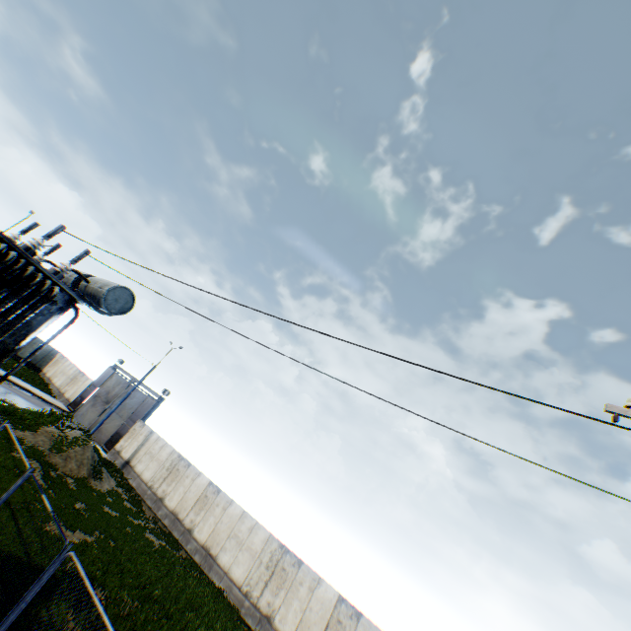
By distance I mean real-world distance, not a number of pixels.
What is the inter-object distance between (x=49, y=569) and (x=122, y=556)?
316 inches

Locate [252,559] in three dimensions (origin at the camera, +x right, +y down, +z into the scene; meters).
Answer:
(-3.57, 13.90, 17.97)

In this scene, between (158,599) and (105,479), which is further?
(105,479)

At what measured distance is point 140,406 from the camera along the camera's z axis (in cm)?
2988

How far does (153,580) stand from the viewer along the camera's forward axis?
532 inches

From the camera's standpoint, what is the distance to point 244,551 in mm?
18406

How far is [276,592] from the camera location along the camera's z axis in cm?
1658

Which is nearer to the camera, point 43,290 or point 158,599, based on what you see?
point 43,290

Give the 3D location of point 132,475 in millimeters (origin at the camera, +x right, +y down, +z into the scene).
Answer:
(-14302, 12529, 24672)

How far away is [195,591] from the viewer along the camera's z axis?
592 inches

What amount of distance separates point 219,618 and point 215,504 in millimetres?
7578

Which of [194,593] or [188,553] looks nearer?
[194,593]

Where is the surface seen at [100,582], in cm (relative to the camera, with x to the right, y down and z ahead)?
(-770, 954, 1128)

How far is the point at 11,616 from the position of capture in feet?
22.7

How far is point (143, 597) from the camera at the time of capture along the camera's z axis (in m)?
12.3

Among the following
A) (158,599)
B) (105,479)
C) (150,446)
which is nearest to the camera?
(158,599)

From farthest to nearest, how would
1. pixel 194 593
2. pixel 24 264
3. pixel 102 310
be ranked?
1. pixel 194 593
2. pixel 102 310
3. pixel 24 264

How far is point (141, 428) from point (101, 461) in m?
7.05

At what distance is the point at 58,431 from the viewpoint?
20.2 m

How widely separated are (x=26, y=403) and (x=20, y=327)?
86.4 feet

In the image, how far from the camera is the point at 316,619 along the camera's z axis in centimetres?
1530

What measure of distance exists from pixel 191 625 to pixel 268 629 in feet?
18.1

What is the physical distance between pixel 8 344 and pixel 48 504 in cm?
485
